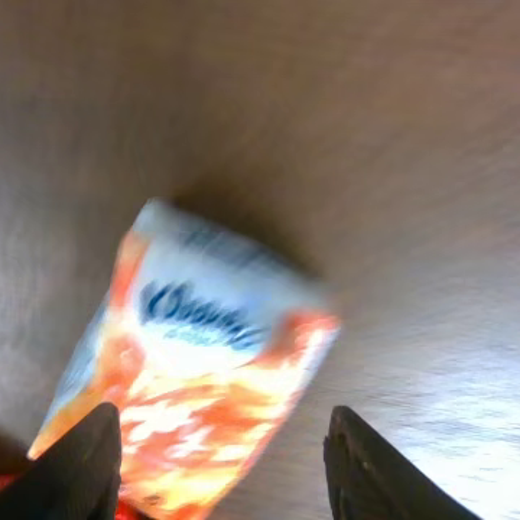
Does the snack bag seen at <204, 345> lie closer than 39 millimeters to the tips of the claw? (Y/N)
Y
